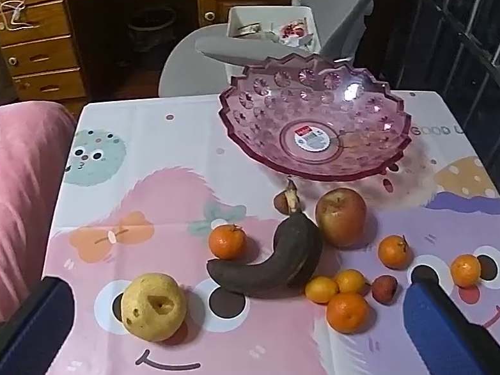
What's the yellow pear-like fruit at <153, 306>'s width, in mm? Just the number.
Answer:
67
